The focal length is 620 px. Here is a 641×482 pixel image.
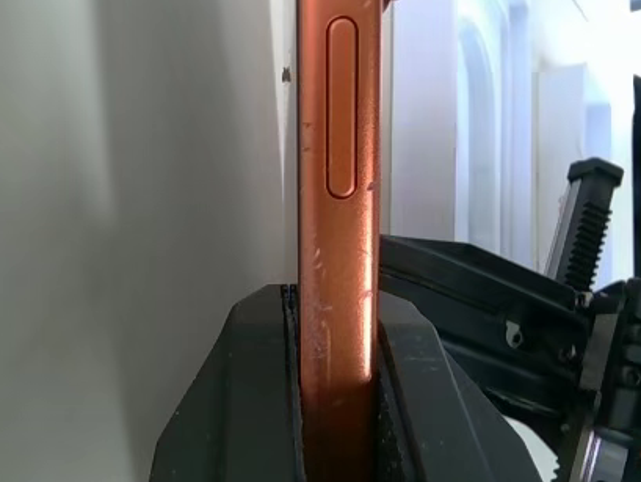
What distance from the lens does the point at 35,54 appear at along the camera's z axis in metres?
0.09

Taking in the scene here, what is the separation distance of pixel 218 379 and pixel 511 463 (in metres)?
0.03

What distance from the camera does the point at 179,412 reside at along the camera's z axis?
6.8cm

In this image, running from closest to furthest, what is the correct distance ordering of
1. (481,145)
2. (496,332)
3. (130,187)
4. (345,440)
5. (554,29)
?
(345,440), (130,187), (496,332), (481,145), (554,29)

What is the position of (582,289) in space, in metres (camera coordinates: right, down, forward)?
(0.074, 0.014, 0.184)

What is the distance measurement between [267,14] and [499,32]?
171 mm

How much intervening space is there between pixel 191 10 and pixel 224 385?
0.278ft

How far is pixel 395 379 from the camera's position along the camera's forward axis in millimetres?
71

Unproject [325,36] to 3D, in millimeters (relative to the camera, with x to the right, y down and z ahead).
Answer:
(0, -23, 71)

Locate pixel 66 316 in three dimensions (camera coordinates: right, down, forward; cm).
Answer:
(-4.1, 1.2, 9.5)

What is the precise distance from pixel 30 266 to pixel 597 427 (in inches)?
5.00

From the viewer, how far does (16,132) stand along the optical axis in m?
0.09

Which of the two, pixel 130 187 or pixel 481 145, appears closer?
pixel 130 187

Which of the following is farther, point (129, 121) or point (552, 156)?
point (552, 156)

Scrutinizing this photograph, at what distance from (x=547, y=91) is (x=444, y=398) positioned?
32.5 cm

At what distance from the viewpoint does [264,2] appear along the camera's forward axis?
14.4 centimetres

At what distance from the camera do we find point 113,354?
4.04 inches

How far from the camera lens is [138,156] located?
11.0cm

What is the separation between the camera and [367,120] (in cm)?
7.2

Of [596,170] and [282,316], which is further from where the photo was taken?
[596,170]

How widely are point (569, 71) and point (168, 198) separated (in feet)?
0.99

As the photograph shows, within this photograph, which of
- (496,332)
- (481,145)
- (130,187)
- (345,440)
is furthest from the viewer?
(481,145)

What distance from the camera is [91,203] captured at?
0.10 m
